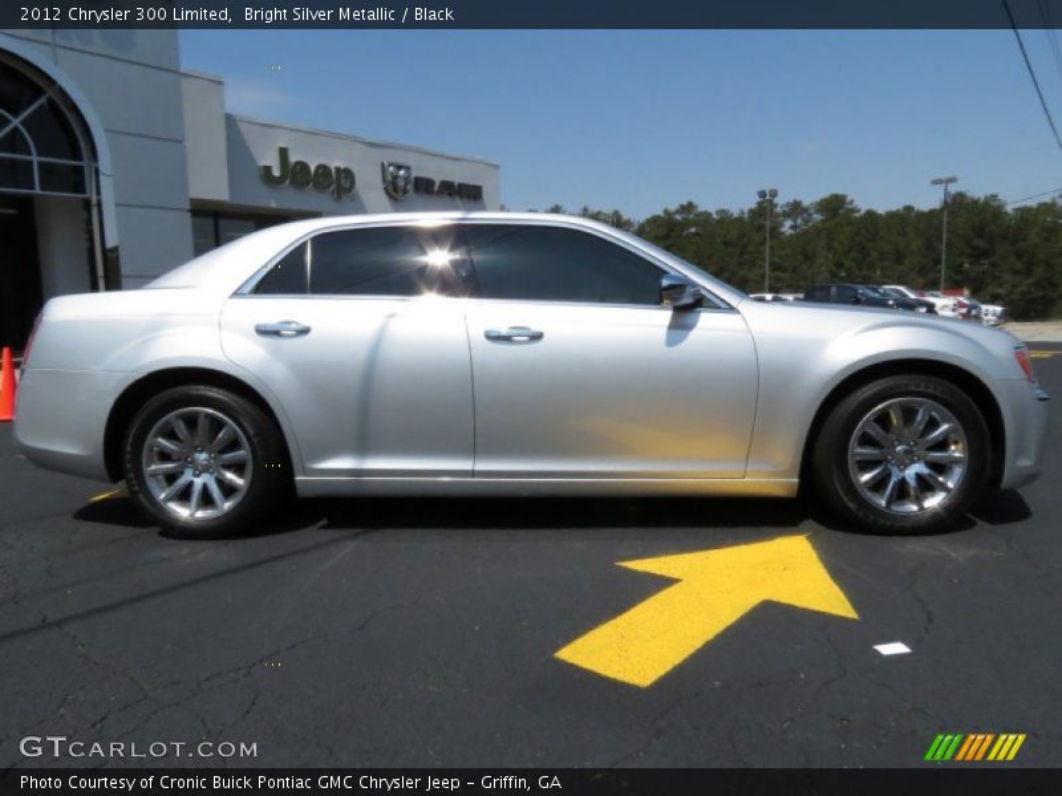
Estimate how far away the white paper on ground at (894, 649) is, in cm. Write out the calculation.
Edge pixels: (875, 650), (909, 647)
Physical span ≈ 12.5 cm
Apparent span = sqrt((909 - 875)^2 + (650 - 647)^2) = 34 px
Focal length ≈ 820 px
Depth = focal length * physical span / apparent span = 820 * 12.5 / 34 = 301.5 cm
